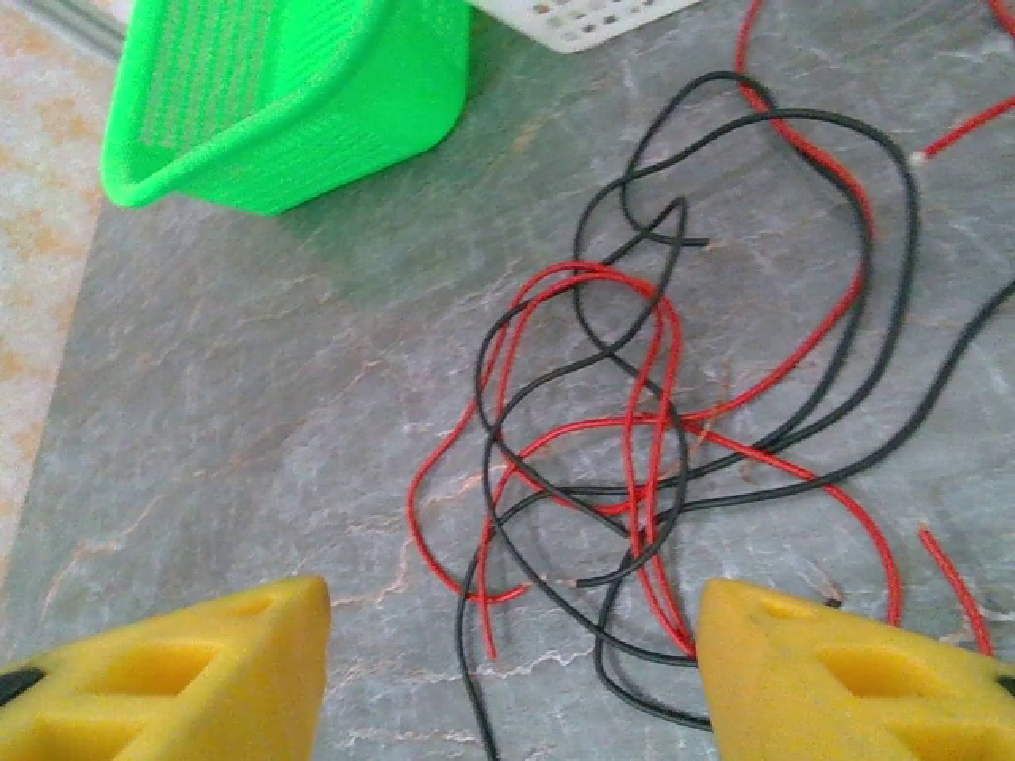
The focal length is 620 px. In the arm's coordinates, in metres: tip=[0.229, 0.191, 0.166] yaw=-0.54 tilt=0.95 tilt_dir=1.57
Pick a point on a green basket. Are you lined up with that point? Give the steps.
Green basket: pixel (291, 122)
Spot straight below the gripper: (771, 590)
Error right in the image ≈ -0.163 m
Error up in the image ≈ 0.206 m
Image right, in the arm's axes = (cos(yaw), sin(yaw)) = (cos(-0.54), sin(-0.54)) = (0.858, -0.514)
Image up, in the arm's axes = (-sin(yaw), cos(yaw)) = (0.514, 0.858)
Move = error right * image right + error up * image up = -0.163 * (0.858, -0.514) + 0.206 * (0.514, 0.858) = (-0.034, 0.261) m
New position = tip + move = (0.229, 0.191) + (-0.034, 0.261) = (0.195, 0.452) m
Length of the move = sqrt((-0.034)^2 + 0.261^2) = 0.263 m
Lined up (within 0.02 m)? 0.263 >= 0.02, so no
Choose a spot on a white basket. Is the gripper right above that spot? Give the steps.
White basket: pixel (565, 24)
Spot straight below the gripper: (771, 590)
Error right in the image ≈ -0.051 m
Error up in the image ≈ 0.250 m
Image right, in the arm's axes = (cos(yaw), sin(yaw)) = (cos(-0.54), sin(-0.54)) = (0.858, -0.514)
Image up, in the arm's axes = (-sin(yaw), cos(yaw)) = (0.514, 0.858)
Move = error right * image right + error up * image up = -0.051 * (0.858, -0.514) + 0.250 * (0.514, 0.858) = (0.085, 0.241) m
New position = tip + move = (0.229, 0.191) + (0.085, 0.241) = (0.314, 0.432) m
Length of the move = sqrt(0.085^2 + 0.241^2) = 0.256 m
Lined up (within 0.02 m)? 0.256 >= 0.02, so no
